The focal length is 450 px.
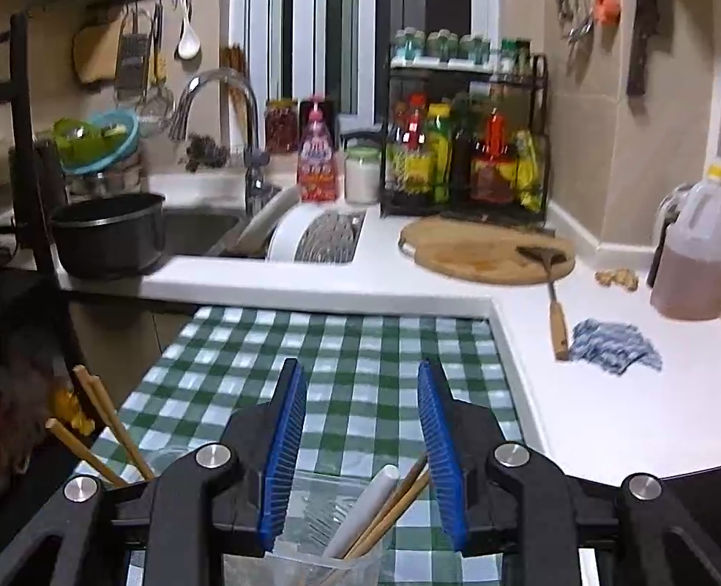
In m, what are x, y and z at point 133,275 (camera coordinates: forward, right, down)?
(0.722, -0.399, -0.027)

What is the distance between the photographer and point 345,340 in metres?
0.667

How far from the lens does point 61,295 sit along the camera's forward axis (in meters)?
0.761

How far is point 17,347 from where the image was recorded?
766 millimetres

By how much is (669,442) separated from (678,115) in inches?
23.15

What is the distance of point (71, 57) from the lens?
41.69 inches

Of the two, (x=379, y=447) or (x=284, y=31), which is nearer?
(x=379, y=447)

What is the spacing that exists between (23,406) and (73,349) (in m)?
0.186

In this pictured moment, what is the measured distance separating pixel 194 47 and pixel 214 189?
42.6cm

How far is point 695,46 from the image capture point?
0.554 meters

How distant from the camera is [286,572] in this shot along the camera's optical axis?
0.233 m

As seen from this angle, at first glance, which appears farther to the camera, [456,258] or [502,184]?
[502,184]

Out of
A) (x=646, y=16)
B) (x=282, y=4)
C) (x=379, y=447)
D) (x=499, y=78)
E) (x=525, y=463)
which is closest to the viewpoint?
(x=525, y=463)

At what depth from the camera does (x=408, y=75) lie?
0.991 meters

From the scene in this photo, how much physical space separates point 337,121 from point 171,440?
3.288 feet

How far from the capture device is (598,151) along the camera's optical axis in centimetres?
73.3

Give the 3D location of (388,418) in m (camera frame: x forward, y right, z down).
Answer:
(0.515, 0.032, 0.148)

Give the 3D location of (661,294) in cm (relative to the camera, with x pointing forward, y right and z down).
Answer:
(62.3, 49.6, 1.0)

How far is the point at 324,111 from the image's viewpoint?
1.111 metres

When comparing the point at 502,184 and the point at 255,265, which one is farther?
the point at 502,184

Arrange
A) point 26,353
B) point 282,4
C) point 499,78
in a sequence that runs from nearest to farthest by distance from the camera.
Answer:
point 26,353 → point 499,78 → point 282,4

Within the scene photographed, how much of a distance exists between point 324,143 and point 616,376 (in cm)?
89.0

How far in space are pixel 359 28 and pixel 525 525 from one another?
4.307 ft
